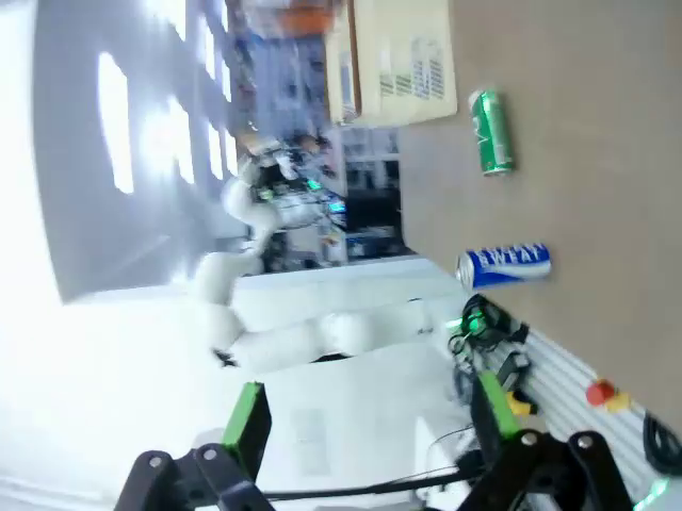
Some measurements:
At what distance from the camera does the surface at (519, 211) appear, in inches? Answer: ~20.8 inches
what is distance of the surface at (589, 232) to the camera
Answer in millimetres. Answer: ~384 millimetres
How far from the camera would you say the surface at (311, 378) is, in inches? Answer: ~86.1 inches
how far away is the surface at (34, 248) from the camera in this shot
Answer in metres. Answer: ~1.787 metres
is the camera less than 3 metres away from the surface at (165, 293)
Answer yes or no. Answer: yes
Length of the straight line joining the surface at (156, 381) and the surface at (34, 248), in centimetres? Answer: ~112.0 centimetres
